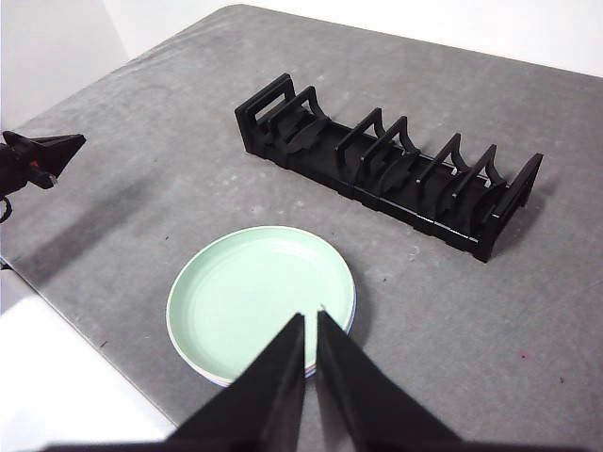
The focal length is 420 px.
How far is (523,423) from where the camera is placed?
38.0 cm

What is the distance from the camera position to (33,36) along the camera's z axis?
4.430 feet

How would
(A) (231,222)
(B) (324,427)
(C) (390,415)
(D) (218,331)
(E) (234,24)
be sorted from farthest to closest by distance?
1. (E) (234,24)
2. (A) (231,222)
3. (D) (218,331)
4. (B) (324,427)
5. (C) (390,415)

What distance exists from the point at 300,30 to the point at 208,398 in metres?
0.797

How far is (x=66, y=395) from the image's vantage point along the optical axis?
1.489ft

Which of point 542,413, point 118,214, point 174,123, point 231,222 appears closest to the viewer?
point 542,413

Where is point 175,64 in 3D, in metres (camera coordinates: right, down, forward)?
(-0.284, -0.342, 0.909)

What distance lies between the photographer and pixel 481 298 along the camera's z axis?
46.6 centimetres

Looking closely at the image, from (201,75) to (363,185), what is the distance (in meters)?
0.487

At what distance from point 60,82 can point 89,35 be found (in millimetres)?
194

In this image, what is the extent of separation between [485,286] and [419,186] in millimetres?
134

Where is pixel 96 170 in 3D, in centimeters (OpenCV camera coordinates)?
(-34.9, -8.9, 70.1)

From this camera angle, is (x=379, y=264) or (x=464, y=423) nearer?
(x=464, y=423)

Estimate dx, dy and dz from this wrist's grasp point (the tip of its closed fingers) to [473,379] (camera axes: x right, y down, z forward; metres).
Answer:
(0.157, 0.120, 0.288)

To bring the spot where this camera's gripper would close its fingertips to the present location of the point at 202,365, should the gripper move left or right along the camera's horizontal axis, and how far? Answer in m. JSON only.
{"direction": "left", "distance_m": 0.109}

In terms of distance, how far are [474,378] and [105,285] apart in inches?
17.44

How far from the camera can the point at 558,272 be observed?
474mm

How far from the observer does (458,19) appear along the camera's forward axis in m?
0.784

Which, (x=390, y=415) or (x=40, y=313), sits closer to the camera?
(x=390, y=415)

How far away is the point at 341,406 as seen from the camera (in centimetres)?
7.9

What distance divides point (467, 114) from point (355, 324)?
16.04 inches

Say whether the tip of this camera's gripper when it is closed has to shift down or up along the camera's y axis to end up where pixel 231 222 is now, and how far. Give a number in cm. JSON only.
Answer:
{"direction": "up", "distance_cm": 3.3}

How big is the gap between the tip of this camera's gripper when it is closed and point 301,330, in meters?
0.014

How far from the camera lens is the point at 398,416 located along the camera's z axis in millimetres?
72

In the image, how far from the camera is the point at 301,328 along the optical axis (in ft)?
0.362

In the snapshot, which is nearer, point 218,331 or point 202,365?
point 202,365

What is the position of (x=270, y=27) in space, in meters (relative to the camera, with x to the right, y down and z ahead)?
(-0.087, -0.448, 0.968)
